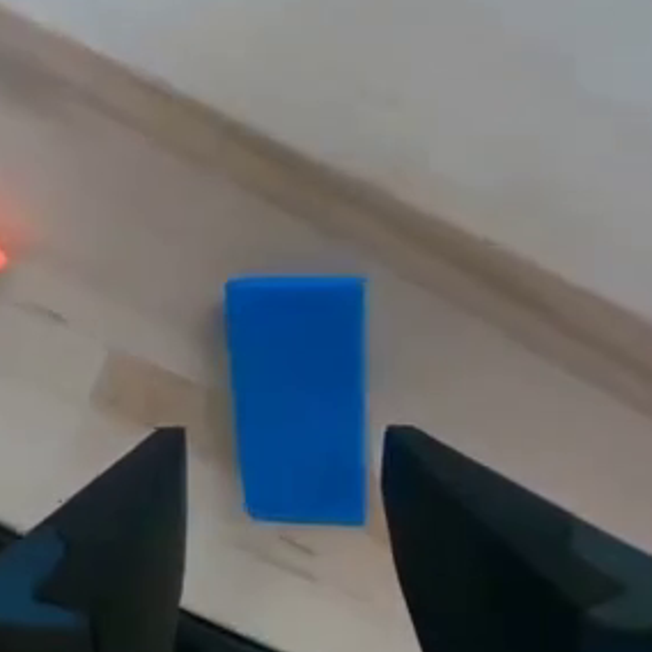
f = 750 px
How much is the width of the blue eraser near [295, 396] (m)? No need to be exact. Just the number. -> 0.02
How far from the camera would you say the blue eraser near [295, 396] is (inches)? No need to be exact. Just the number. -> 5
